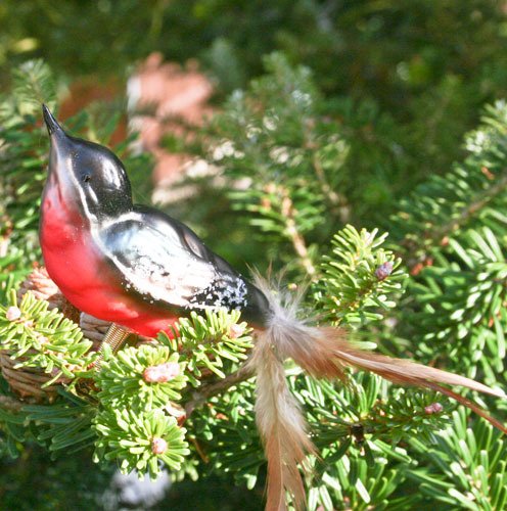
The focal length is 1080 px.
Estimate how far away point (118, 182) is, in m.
0.321
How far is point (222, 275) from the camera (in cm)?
32.9
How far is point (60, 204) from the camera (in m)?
0.314
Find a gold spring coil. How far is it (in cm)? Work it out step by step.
Location: (111, 341)
Endpoints: (94, 365), (122, 328)
Apparent size = √((122 - 94)² + (365 - 328)²) = 46 px
Real size ≈ 1.4 cm
Distance from the camera = focal length · real size / apparent size = 1080 · 1.4 / 46 = 32.9 cm
